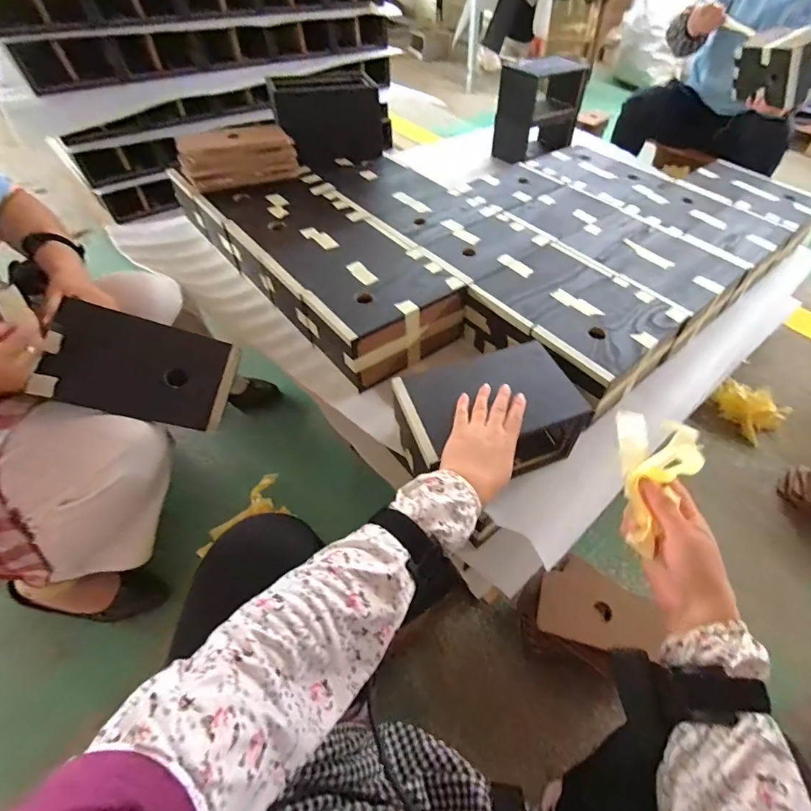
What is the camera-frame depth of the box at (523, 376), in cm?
57.2
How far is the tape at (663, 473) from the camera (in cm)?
38.0
